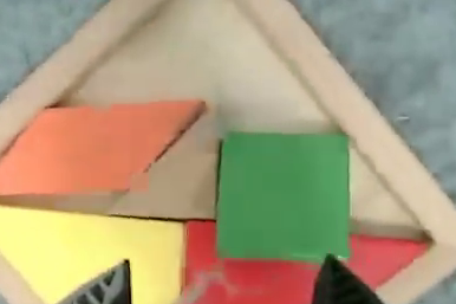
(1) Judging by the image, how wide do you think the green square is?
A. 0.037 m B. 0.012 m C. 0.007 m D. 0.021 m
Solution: A
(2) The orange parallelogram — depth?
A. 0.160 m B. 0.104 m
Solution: A
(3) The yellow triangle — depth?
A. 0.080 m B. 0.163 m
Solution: B
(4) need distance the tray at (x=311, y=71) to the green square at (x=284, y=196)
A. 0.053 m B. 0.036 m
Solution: B
